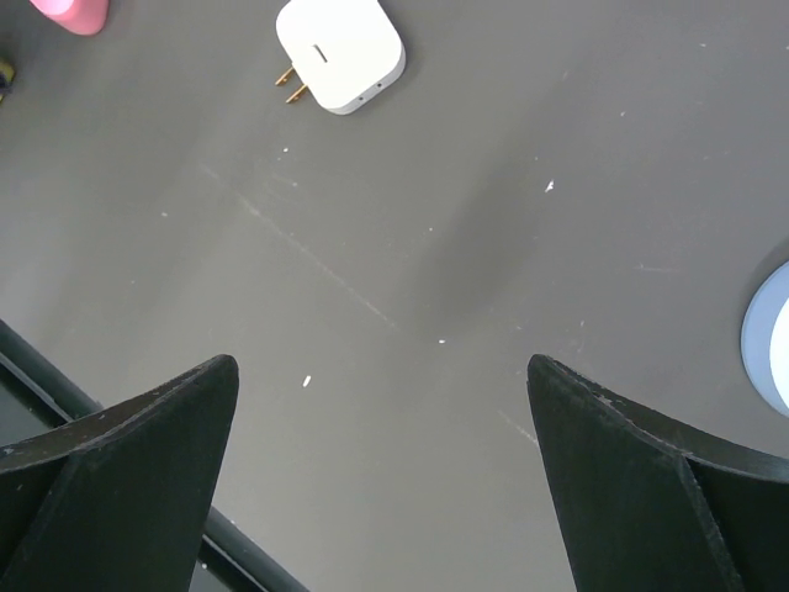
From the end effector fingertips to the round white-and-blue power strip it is 204 millimeters.
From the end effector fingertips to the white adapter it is 196 millimeters.
